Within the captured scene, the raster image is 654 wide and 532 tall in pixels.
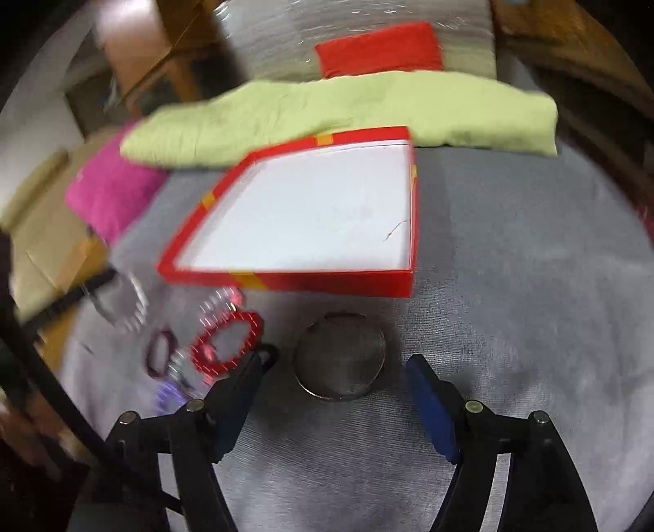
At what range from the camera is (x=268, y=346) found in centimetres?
17.6

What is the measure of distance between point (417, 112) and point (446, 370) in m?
0.348

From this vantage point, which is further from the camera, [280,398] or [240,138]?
[240,138]

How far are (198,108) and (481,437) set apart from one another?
2.300ft

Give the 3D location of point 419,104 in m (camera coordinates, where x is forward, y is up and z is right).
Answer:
(0.287, 0.278, 0.133)

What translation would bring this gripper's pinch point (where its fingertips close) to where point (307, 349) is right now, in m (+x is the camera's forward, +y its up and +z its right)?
(0.040, -0.006, -0.018)

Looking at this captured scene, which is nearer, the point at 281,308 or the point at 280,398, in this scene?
the point at 280,398

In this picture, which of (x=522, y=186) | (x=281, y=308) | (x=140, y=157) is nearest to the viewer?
(x=281, y=308)

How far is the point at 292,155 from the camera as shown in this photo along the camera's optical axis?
14.20 inches

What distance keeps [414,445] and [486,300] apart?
0.111 metres

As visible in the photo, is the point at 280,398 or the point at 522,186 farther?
the point at 522,186

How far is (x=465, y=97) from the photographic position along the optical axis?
25.4 cm

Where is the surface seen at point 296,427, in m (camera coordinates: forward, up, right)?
(0.139, -0.087, -0.022)

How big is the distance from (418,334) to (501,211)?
16.9 cm

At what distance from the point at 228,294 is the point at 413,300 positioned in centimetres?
16.0

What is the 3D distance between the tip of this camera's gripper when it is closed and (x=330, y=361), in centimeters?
3.3

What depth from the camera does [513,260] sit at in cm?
17.1

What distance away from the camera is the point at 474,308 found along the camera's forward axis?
156 mm

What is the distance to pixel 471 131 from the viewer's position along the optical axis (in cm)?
26.3

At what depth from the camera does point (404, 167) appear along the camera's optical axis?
27.1 centimetres

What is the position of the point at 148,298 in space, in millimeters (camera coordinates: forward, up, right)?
(258, -13, -232)

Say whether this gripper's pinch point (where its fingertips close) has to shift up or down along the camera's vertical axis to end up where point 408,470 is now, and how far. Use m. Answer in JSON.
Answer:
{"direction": "down", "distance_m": 0.065}

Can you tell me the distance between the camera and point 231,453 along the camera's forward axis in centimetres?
13.4

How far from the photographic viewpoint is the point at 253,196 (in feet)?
1.022

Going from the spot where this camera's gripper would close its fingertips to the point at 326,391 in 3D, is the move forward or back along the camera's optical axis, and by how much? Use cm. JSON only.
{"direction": "forward", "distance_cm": 1.9}

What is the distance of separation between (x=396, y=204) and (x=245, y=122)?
1.066 feet

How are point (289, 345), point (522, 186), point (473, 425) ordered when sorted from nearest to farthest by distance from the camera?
point (473, 425) → point (289, 345) → point (522, 186)
